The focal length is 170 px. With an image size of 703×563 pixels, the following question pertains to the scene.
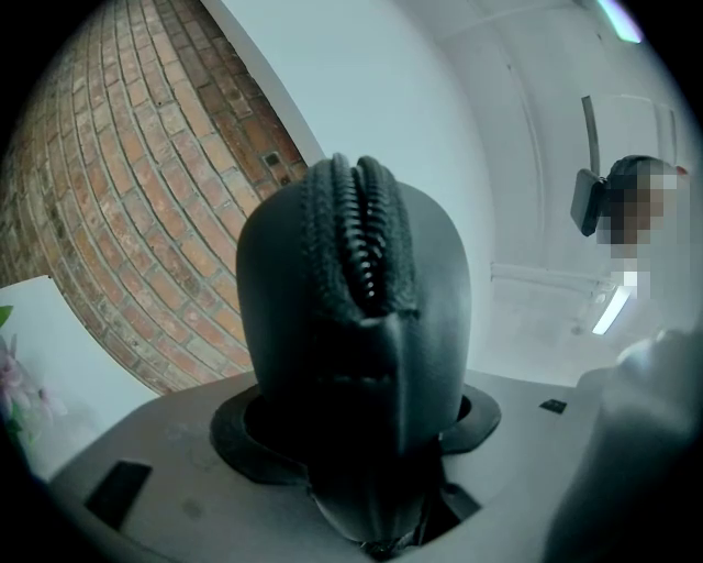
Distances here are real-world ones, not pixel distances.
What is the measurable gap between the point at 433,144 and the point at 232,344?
0.997 metres

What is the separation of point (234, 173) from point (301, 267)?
0.453 meters

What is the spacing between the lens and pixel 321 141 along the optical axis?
11.54 inches

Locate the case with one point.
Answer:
[352,320]

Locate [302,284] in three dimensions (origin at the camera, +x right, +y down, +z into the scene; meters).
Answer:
(-0.021, 0.001, 0.064)

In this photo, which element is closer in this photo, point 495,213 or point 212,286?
point 212,286

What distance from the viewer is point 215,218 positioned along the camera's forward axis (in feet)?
1.025

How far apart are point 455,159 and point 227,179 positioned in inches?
38.39

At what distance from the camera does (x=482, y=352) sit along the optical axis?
7.030ft

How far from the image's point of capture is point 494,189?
3.933 ft

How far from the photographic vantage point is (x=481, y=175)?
98.0 centimetres

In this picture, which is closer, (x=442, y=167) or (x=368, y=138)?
(x=368, y=138)

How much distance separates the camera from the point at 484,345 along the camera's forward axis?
2148mm

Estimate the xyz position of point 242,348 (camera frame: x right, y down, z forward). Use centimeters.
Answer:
(-31.4, 18.6, 39.3)

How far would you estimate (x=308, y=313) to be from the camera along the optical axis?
6.4 cm

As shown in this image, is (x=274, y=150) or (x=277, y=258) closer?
(x=277, y=258)

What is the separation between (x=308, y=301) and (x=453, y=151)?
3.379 feet

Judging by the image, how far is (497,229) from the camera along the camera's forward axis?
140.5cm
